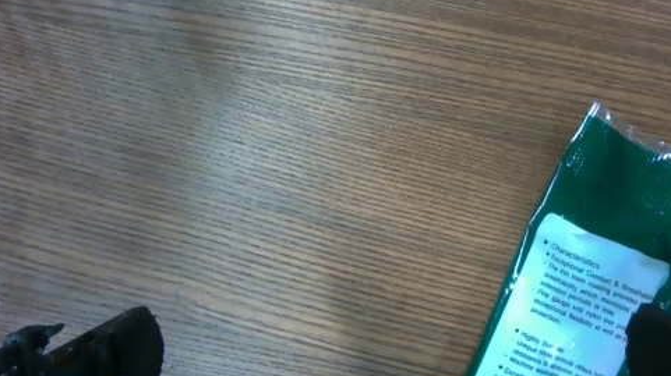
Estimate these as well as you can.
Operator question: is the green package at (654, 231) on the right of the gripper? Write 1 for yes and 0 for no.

1

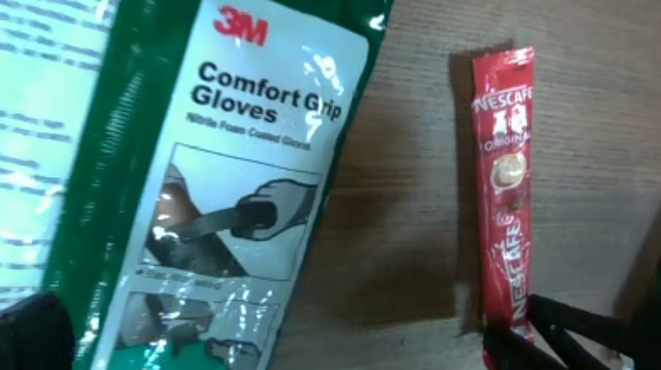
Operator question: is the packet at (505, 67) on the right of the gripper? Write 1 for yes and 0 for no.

1

